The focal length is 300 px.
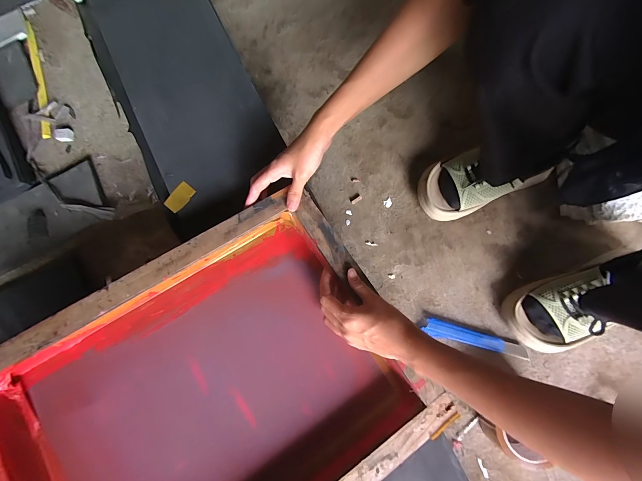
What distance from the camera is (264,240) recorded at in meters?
0.435

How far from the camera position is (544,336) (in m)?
0.444

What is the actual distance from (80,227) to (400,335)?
530 mm

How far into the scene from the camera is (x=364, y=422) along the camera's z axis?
1.263ft

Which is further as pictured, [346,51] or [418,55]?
[346,51]

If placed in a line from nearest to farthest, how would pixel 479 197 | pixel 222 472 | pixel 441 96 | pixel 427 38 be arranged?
pixel 427 38 → pixel 222 472 → pixel 479 197 → pixel 441 96

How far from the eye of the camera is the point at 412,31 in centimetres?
30.4

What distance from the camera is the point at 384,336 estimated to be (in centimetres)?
32.6

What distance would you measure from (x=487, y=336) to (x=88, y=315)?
0.555m

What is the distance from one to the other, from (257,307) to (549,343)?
1.420 ft

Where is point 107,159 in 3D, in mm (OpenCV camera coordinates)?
(-385, -145, 536)

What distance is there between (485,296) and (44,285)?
0.731 metres

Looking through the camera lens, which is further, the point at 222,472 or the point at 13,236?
the point at 13,236

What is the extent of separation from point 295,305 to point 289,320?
0.84 inches

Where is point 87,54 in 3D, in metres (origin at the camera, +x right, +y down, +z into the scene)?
(-0.467, -0.373, 0.596)

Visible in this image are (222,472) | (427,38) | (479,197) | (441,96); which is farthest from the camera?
(441,96)

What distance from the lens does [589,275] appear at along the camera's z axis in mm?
431

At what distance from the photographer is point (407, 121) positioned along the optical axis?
0.563m

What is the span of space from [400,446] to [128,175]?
589 millimetres

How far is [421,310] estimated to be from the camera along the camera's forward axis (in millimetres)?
490

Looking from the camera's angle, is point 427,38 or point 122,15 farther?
point 122,15

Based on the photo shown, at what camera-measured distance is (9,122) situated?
54.6 cm

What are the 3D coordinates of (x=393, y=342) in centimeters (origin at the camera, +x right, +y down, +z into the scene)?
(7.8, 11.1, 32.3)
